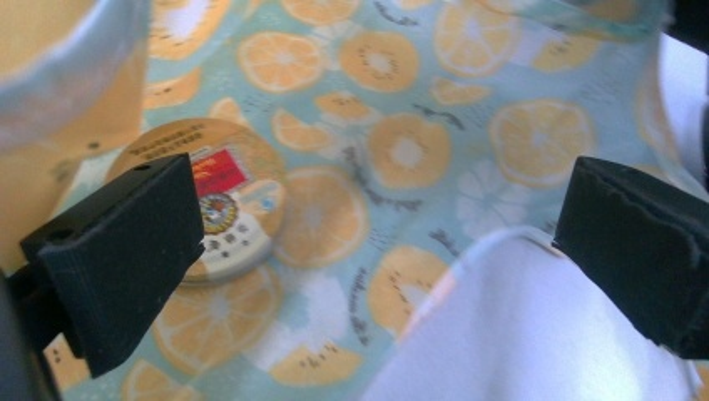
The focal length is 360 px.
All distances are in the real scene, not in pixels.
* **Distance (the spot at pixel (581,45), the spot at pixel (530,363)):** 15 centimetres
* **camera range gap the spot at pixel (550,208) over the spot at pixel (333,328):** 4 centimetres
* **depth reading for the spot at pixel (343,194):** 18 centimetres
